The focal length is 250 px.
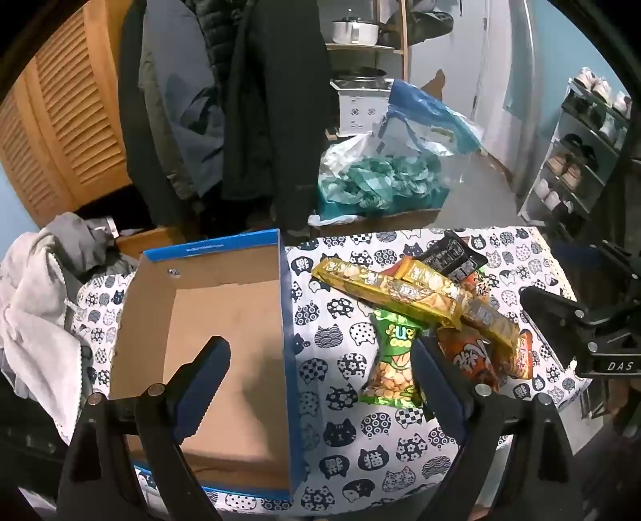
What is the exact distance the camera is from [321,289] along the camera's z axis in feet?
1.234

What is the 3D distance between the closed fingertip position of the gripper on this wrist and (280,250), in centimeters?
18.4

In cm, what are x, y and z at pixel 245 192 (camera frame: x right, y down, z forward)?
(-19.2, -20.4, 60.1)

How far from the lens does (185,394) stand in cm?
6.6

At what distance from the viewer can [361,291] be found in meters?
0.342

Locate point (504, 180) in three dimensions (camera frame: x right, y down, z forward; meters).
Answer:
(1.261, -0.611, 1.239)

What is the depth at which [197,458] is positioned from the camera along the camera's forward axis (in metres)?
0.236

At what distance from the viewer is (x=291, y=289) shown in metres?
0.388

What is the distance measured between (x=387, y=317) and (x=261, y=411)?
215 mm

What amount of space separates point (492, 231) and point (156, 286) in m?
0.664

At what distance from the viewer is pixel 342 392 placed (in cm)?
28.5

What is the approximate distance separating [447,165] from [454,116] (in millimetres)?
136

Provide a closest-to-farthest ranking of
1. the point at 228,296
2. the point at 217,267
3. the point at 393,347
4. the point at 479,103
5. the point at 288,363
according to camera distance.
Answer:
the point at 288,363, the point at 393,347, the point at 217,267, the point at 228,296, the point at 479,103

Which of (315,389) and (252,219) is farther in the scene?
(252,219)

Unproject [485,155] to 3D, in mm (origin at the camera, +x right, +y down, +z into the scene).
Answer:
(1255, -867, 1390)

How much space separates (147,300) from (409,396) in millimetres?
391

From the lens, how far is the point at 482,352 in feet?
0.747

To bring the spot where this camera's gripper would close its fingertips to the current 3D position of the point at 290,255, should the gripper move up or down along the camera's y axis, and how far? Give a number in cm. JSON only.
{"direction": "up", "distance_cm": 6.0}

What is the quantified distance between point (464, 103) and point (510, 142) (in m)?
0.437

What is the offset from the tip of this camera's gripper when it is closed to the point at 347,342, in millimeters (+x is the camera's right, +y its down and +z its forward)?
(40, 67, 201)

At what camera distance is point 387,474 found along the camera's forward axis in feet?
0.701

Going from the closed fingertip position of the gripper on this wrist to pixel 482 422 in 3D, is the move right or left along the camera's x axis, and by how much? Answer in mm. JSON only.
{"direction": "right", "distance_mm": 49}

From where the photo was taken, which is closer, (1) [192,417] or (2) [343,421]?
(1) [192,417]

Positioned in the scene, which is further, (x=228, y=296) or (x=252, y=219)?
(x=252, y=219)

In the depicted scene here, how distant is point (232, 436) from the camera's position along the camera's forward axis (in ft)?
0.854

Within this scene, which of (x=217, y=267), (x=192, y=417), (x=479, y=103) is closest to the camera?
(x=192, y=417)

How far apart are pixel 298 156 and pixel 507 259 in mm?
487
